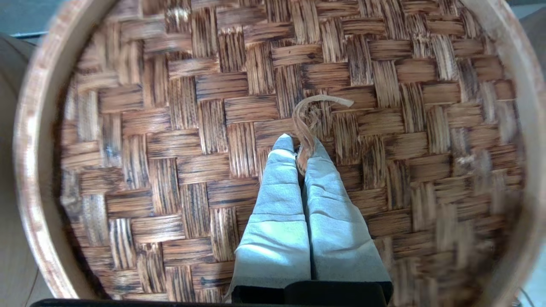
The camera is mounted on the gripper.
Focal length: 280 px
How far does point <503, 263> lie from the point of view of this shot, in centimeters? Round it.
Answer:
15
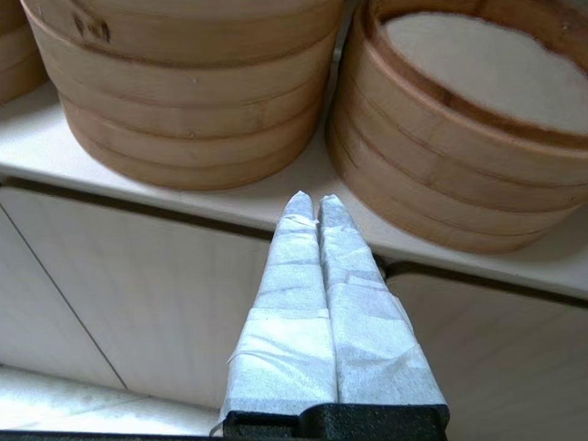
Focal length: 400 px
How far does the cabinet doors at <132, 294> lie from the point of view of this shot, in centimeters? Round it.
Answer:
55
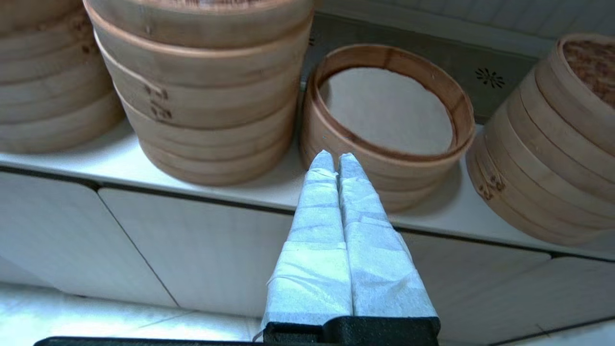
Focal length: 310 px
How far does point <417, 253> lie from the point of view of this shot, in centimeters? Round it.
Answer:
59
